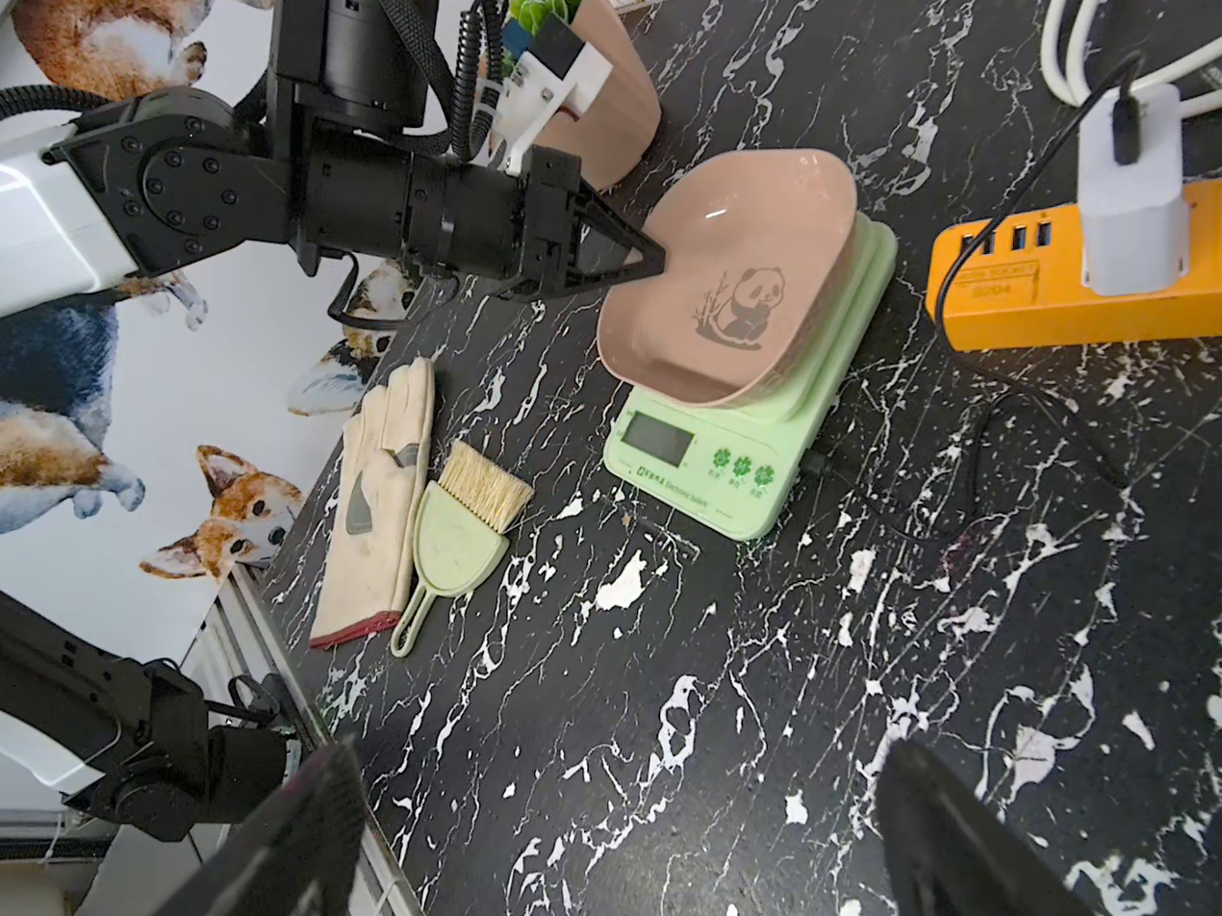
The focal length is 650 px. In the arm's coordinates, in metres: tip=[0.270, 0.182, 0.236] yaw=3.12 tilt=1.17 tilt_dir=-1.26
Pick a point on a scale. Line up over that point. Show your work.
Scale: pixel (710, 458)
Spot straight below the gripper: (987, 838)
Offset right in the image ≈ -0.085 m
Offset up in the image ≈ 0.163 m
Image right, in the arm's axes = (cos(yaw), sin(yaw)) = (cos(3.12), sin(3.12)) = (-1.000, 0.022)
Image up, in the arm's axes = (-sin(yaw), cos(yaw)) = (-0.022, -1.000)
Move = offset right × image right + offset up × image up = -0.085 × (-1.000, 0.022) + 0.163 × (-0.022, -1.000) = (0.081, -0.165) m
New position = tip + move = (0.270, 0.182) + (0.081, -0.165) = (0.351, 0.017) m
Distance to move = √(0.081² + (-0.165)²) = 0.184 m
Already lined up (within 0.02 m)? 0.184 ≥ 0.02, so no
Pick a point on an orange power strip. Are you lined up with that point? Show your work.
Orange power strip: pixel (1018, 301)
Spot straight below the gripper: (987, 838)
Offset right in the image ≈ 0.073 m
Offset up in the image ≈ 0.186 m
Image right, in the arm's axes = (cos(yaw), sin(yaw)) = (cos(3.12), sin(3.12)) = (-1.000, 0.022)
Image up, in the arm's axes = (-sin(yaw), cos(yaw)) = (-0.022, -1.000)
Move = offset right × image right + offset up × image up = 0.073 × (-1.000, 0.022) + 0.186 × (-0.022, -1.000) = (-0.077, -0.184) m
New position = tip + move = (0.270, 0.182) + (-0.077, -0.184) = (0.193, -0.002) m
Distance to move = √((-0.077)² + (-0.184)²) = 0.199 m
Lined up (within 0.02 m)? 0.199 ≥ 0.02, so no
